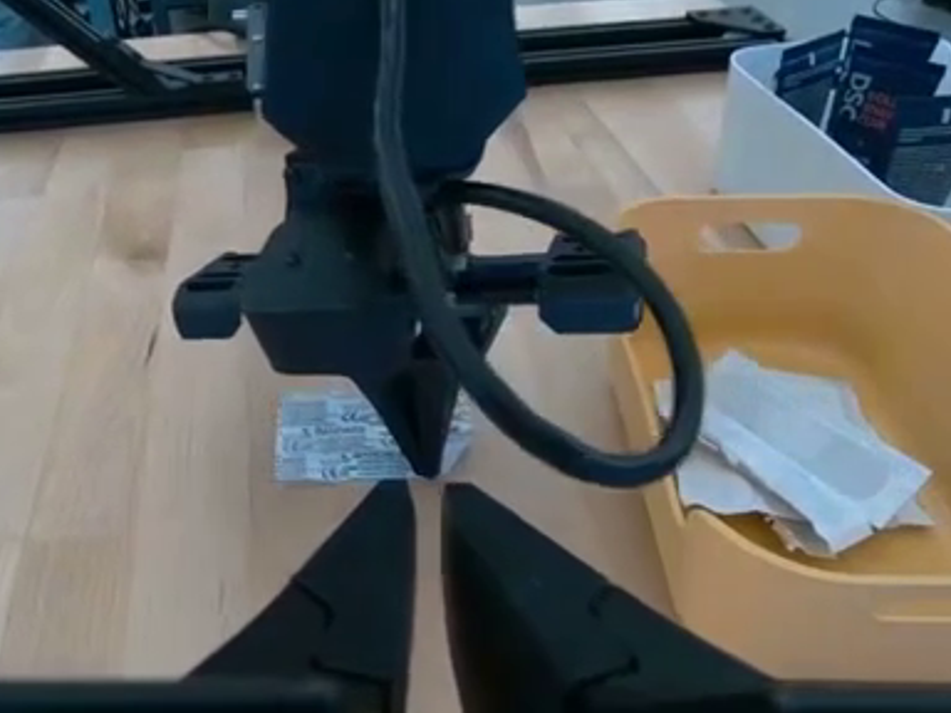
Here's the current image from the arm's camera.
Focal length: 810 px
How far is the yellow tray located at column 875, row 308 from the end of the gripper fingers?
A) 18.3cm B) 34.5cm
B
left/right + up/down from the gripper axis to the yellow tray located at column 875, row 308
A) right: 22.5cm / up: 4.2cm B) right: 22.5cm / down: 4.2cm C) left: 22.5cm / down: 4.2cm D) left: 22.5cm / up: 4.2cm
B
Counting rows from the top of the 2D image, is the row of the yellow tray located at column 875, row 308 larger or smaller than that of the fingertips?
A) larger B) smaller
B
